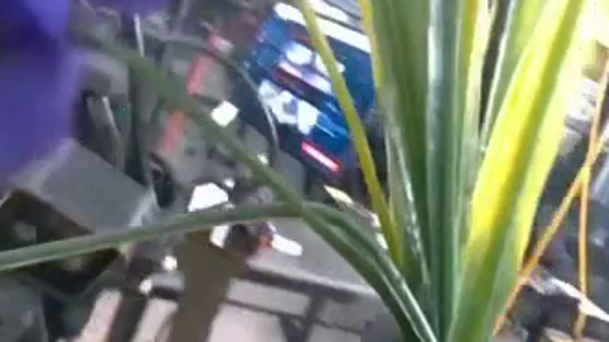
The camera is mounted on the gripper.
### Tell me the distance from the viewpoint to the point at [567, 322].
301 centimetres, roughly.

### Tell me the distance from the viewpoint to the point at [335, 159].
125 centimetres, roughly.

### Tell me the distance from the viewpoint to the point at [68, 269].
24 centimetres, roughly.

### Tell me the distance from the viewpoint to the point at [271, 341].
291 centimetres, roughly.

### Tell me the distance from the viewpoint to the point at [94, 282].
24 centimetres, roughly.

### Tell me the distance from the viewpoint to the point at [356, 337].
334 centimetres, roughly.

